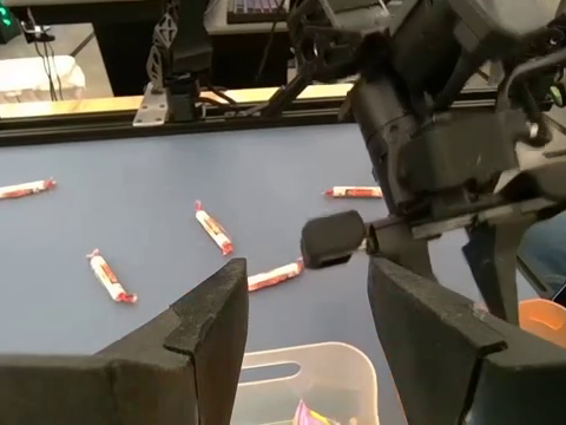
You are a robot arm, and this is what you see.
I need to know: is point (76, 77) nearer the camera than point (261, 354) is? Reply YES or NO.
NO

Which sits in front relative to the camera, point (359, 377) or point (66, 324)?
point (359, 377)

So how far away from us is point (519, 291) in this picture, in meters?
0.370

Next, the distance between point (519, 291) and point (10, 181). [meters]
0.640

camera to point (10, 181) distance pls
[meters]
0.522

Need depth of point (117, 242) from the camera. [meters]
0.424

